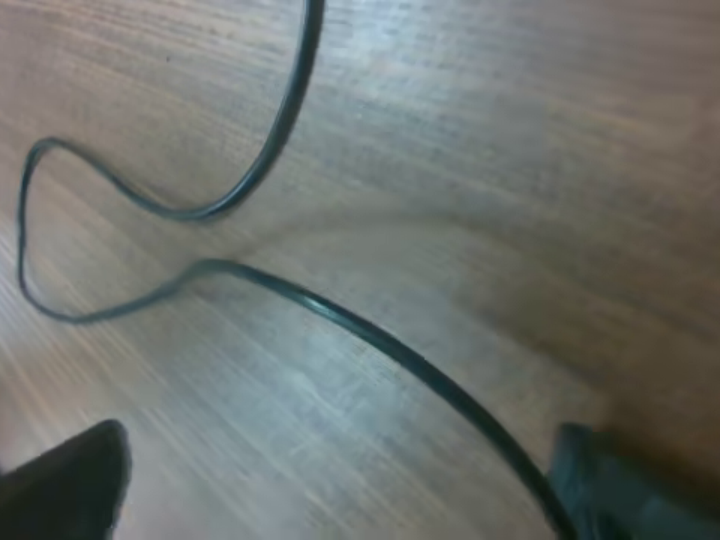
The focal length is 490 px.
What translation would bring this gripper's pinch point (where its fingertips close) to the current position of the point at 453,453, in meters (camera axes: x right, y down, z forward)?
(0.026, 0.010, 0.025)

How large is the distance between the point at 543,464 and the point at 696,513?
1.84 inches

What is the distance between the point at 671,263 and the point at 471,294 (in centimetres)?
3.9

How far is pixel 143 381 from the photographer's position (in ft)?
0.69

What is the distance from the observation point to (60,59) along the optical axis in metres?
0.23

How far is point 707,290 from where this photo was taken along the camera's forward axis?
8.5cm

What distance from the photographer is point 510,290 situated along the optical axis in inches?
4.21

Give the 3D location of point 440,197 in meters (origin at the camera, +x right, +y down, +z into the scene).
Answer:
(0.019, -0.017, 0.115)

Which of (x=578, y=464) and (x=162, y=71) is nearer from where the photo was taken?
(x=578, y=464)

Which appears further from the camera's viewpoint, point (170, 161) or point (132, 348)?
point (132, 348)

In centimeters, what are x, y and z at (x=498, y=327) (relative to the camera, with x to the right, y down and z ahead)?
(3.1, 1.3, 10.9)

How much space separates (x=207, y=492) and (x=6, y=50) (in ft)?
0.89

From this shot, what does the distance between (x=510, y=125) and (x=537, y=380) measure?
55mm

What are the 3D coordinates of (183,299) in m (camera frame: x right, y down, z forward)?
(-0.068, 0.011, 0.186)

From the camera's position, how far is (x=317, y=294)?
142mm

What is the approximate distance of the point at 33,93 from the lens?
254 mm

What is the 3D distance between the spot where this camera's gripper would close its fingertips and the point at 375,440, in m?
0.04

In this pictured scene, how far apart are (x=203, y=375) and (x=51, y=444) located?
18.4 cm

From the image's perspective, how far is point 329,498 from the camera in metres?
0.15

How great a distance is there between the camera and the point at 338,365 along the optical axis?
140 mm

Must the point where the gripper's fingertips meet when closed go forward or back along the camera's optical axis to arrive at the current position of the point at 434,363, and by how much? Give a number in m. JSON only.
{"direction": "forward", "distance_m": 0.026}

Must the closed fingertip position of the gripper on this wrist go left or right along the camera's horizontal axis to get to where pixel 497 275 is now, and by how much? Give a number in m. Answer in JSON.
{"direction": "right", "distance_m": 0.033}

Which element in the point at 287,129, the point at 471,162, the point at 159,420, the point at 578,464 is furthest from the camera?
the point at 159,420

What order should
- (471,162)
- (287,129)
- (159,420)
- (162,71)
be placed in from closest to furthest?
(471,162) → (287,129) → (162,71) → (159,420)

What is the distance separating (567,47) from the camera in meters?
0.10

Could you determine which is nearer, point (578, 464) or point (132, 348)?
point (578, 464)

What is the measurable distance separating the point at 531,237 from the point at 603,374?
0.100ft
